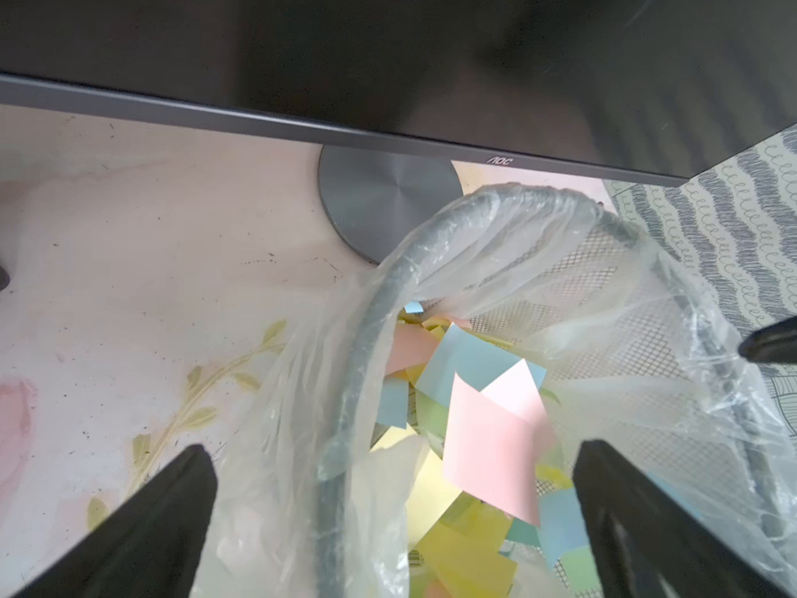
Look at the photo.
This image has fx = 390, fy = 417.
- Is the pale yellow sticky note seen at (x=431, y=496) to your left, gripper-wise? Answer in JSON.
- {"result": false}
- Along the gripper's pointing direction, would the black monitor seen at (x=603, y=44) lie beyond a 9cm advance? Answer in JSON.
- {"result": true}
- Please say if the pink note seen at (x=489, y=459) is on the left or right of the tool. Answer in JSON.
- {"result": "right"}
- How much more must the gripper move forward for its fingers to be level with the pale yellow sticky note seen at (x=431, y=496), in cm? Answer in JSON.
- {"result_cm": 7}
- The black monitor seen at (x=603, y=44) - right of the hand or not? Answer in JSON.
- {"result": true}
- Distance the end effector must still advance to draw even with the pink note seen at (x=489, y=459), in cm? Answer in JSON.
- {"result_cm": 8}
